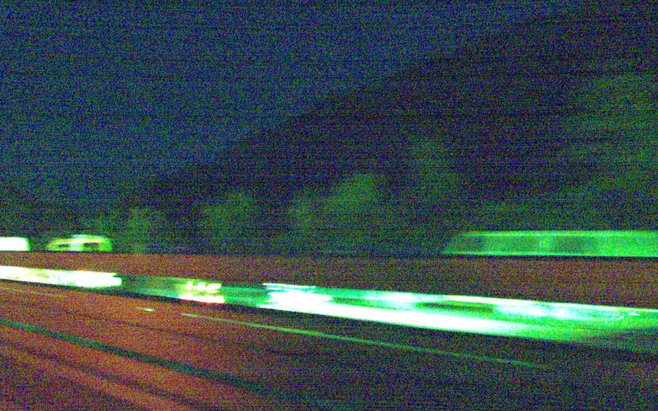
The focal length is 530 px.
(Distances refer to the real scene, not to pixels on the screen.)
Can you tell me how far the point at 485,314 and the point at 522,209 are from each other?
2490 centimetres

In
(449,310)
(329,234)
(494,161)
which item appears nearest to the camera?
(449,310)

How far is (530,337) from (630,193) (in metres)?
25.2

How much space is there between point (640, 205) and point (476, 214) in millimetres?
6963

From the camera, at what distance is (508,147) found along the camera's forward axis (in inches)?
3184

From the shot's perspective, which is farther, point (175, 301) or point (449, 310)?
point (175, 301)

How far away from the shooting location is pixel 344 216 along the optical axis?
3421 cm

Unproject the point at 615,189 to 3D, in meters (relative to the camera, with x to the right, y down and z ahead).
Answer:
(12.78, -0.67, 24.75)

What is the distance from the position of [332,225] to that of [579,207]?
13.9m

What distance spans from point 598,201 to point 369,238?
11448 mm

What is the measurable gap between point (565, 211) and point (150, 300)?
20.7m

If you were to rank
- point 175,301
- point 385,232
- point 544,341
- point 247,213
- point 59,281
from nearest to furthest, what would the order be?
point 544,341 < point 59,281 < point 175,301 < point 385,232 < point 247,213

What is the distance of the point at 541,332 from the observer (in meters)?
1.97

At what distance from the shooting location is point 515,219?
2654cm

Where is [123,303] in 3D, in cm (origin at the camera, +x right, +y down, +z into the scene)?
(-417, 194, 1031)

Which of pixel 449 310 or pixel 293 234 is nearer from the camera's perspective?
pixel 449 310

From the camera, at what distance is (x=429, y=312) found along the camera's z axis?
223 centimetres

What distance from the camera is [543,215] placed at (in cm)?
2503

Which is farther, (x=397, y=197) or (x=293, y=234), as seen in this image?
(x=293, y=234)

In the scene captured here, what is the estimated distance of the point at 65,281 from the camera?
6211 mm

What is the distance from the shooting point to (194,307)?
1088 cm

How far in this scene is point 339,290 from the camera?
55.7 ft

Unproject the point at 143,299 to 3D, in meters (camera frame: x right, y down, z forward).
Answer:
(-3.73, 1.84, 10.25)
